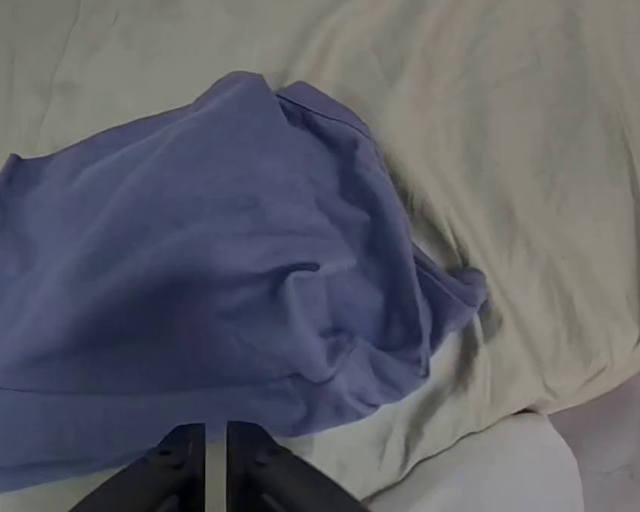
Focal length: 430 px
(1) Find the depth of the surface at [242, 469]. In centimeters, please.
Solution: That's 8.2 centimeters.
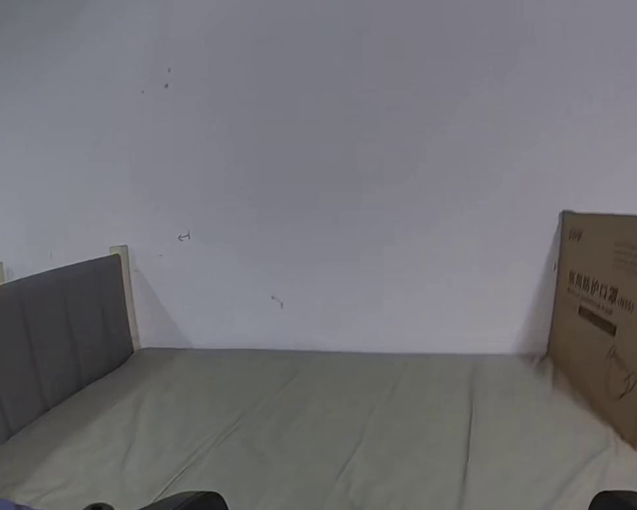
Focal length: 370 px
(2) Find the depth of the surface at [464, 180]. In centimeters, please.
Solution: That's 107.6 centimeters.
